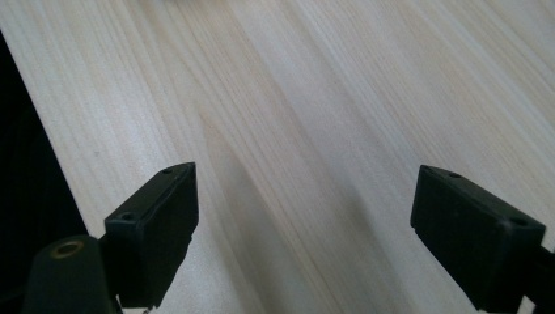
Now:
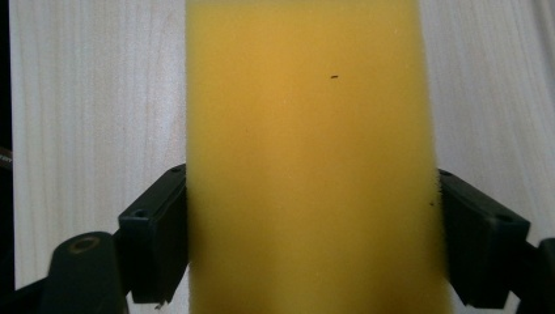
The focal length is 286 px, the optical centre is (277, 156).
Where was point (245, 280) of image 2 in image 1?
out of view
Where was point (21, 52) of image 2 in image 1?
out of view
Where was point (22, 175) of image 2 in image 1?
out of view
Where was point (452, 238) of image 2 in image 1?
on the gripper
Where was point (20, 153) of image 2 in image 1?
out of view
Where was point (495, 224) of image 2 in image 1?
on the gripper
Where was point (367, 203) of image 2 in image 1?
out of view
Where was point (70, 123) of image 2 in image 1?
out of view
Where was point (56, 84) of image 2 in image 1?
out of view
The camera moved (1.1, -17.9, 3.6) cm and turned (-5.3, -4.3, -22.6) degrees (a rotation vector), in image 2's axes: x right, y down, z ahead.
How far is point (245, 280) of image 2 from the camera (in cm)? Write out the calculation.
Match in image 1: out of view, so can't triangulate
Depth by eye ~ 6.5 cm
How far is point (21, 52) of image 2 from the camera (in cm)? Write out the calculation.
Match in image 1: out of view, so can't triangulate
Depth by eye ~ 12.3 cm
